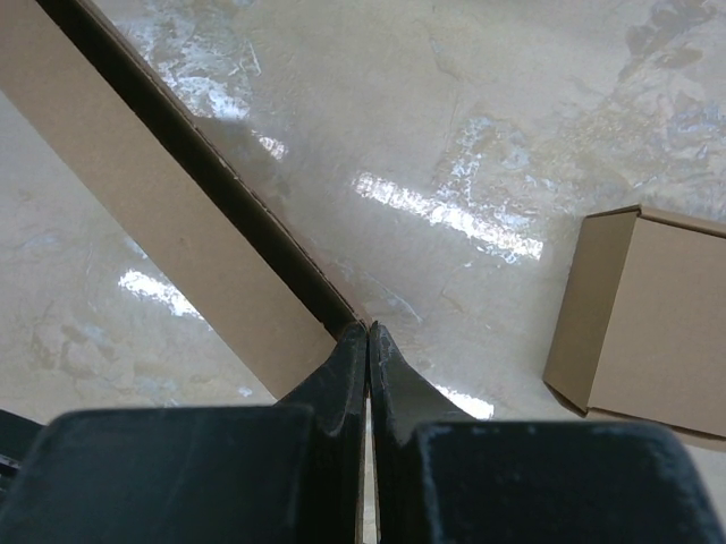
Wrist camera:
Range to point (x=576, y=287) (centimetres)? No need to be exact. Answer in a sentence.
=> Point (x=576, y=287) sits about 27 centimetres away.
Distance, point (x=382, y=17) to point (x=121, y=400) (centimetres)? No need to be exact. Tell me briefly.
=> Roughly 30 centimetres.
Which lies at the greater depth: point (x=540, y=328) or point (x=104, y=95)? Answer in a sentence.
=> I think point (x=540, y=328).
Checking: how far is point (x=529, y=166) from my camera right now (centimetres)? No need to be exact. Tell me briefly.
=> Estimated at 28 centimetres.
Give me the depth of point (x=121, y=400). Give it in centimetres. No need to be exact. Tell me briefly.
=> Estimated at 30 centimetres.
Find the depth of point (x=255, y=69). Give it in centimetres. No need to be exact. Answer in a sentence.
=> The camera is 28 centimetres from point (x=255, y=69).
